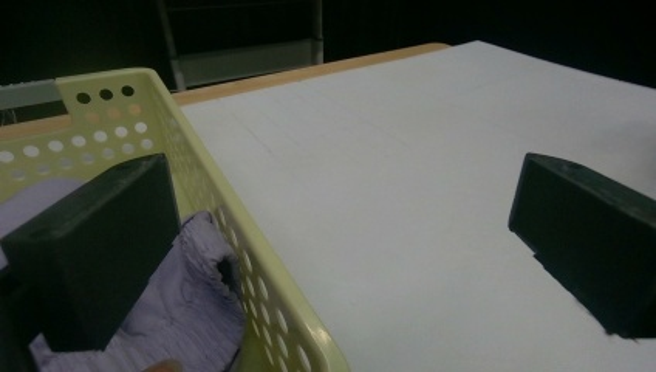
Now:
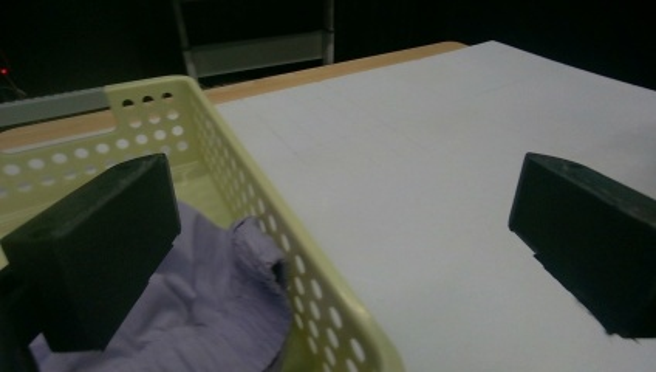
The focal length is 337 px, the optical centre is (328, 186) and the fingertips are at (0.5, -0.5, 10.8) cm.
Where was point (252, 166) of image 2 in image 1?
[209, 163]
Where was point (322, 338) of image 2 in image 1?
[275, 346]
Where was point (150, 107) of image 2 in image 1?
[109, 101]
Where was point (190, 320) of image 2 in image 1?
[126, 330]
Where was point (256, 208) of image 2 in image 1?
[209, 203]
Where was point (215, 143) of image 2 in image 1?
[179, 140]
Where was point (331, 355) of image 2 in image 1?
[284, 366]
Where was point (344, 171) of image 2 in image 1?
[322, 170]
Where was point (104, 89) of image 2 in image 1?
[55, 81]
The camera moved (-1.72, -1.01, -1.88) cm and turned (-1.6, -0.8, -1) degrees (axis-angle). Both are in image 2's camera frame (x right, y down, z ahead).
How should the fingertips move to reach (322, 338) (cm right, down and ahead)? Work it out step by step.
Same point in image 1: (275, 346)
Lens distortion: small
With the camera's turn undone = (275, 346) rotated by (1.6, 0.8, 1) degrees = (278, 333)
Shift in x = 278 − 322 = -44 px
Pixels from centre = 278 − 328 = -50 px
Depth = (focal length × move right − pixels from centre × move ahead) / shift = (337 × (-1.72) − (-50) × (-1.88)) / (-44) = (-579.64 − 94) / (-44) = -673.64 / (-44) = 15.3 cm
Right of the camera = (x − centre x) × depth / focal length = (322 − 328) × 15.3 / 337 = -0.3 cm
Down from the camera = (y − centre y) × depth / focal length = (338 − 186) × 15.3 / 337 = 6.9 cm
Offset = (right, down, depth) − fingertips = (-0.3, 6.9, 15.3) − (0.5, -0.5, 10.8) = (-0.8, 7.4, 4.5) cm
Between the fingers? no
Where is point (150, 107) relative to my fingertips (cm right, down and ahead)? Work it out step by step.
Same point in image 1: (109, 101)
Lens distortion: small
With the camera's turn undone = (109, 101) rotated by (1.6, 0.8, 1) degrees = (116, 88)
Shift in x = 116 − 150 = -34 px
Pixels from centre = 116 − 328 = -212 px
Depth = (focal length × move right − pixels from centre × move ahead) / shift = (337 × (-1.72) − (-212) × (-1.88)) / (-34) = (-579.64 − 398.56) / (-34) = -978.2 / (-34) = 28.8 cm
Right of the camera = (x − centre x) × depth / focal length = (150 − 328) × 28.8 / 337 = -15.2 cm
Down from the camera = (y − centre y) × depth / focal length = (107 − 186) × 28.8 / 337 = -6.8 cm
Offset = (right, down, depth) − fingertips = (-15.2, -6.8, 28.8) − (0.5, -0.5, 10.8) = (-15.7, -6.3, 18.0) cm
Between the fingers? no
